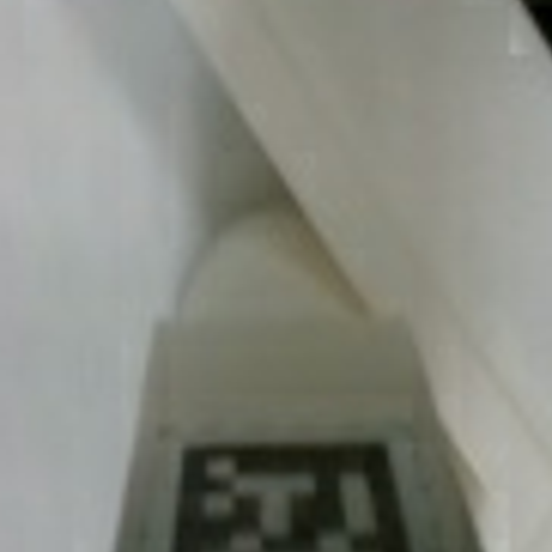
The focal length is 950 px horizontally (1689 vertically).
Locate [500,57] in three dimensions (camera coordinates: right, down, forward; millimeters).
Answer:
(27, -15, 115)

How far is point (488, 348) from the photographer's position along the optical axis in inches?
4.75

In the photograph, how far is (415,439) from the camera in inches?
3.42

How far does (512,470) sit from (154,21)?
6.1 centimetres

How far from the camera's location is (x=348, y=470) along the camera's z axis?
0.273 feet

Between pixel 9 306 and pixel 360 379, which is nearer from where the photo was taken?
pixel 360 379

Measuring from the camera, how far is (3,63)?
140mm

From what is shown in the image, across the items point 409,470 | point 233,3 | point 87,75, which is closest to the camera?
point 409,470

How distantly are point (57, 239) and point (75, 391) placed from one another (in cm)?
1.4

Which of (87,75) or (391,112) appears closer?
(391,112)

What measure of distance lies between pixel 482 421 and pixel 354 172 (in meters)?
0.024

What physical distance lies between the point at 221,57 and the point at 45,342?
47 mm

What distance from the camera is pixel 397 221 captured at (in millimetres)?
118

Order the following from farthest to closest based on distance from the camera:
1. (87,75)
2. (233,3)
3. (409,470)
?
(87,75) > (233,3) > (409,470)

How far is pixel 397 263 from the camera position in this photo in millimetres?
119

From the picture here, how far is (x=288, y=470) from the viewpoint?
0.083 m

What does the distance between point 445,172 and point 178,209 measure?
4.4 cm

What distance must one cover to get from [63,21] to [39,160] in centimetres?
1.3

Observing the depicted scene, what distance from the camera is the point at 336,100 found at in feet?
0.381

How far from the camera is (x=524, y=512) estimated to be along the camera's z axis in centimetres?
12.4

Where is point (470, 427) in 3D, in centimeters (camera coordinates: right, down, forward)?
(2.4, 1.1, 12.2)

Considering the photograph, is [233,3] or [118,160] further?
[118,160]

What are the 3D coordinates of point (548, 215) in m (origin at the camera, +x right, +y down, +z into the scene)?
(0.033, -0.004, 0.118)
